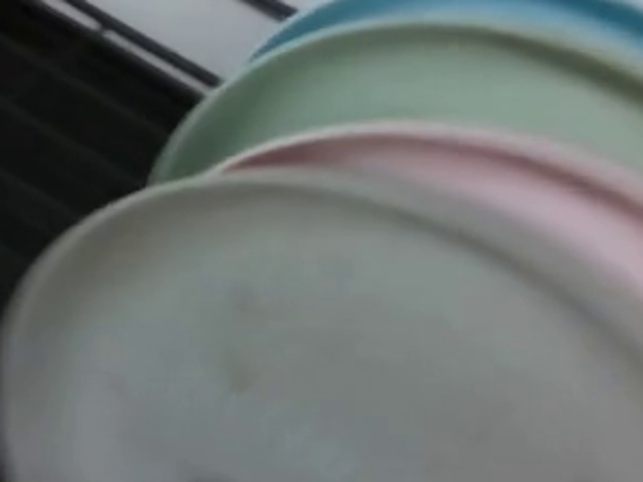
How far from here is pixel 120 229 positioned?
28.9 centimetres

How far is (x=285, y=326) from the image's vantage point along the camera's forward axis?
0.291m

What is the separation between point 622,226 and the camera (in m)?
0.266

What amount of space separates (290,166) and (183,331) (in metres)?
0.048

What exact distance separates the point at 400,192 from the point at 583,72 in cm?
5.6

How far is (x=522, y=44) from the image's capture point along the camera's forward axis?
29.6 cm

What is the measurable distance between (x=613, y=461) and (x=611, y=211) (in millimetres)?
50

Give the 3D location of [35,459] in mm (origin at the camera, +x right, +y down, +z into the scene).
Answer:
(-72, 56, 327)

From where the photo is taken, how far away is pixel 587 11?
0.324 m

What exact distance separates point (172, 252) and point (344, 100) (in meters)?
0.054

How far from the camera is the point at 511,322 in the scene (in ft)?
0.883

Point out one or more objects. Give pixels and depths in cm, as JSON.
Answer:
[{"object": "grey plate", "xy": [357, 404], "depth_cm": 29.1}]

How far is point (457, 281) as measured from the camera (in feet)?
0.887

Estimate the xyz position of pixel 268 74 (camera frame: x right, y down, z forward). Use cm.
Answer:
(-1.3, -4.1, 32.3)

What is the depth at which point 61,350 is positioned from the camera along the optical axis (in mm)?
315
